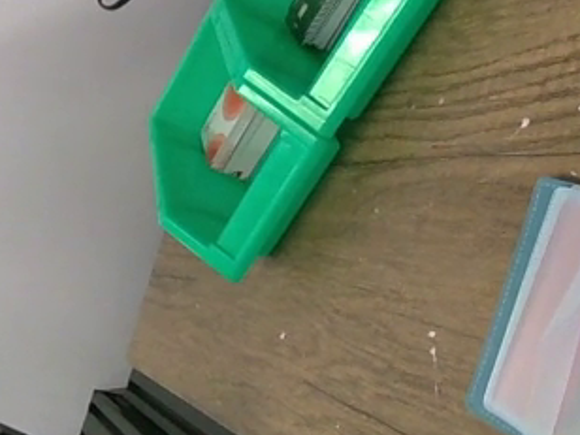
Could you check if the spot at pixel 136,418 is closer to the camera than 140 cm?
Yes.
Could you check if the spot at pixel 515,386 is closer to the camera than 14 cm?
No.
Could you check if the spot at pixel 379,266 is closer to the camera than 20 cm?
No.
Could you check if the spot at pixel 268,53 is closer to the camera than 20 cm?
No.
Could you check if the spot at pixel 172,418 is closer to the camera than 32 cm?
No.
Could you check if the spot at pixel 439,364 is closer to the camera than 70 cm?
Yes.
